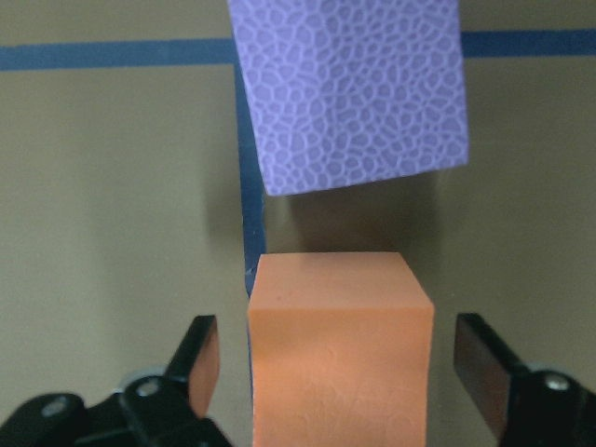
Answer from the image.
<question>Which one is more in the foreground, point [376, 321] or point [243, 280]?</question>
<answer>point [376, 321]</answer>
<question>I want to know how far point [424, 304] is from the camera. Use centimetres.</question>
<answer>14</answer>
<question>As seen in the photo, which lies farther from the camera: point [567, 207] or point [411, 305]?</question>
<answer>point [567, 207]</answer>
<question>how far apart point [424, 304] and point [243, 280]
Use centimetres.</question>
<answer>9</answer>
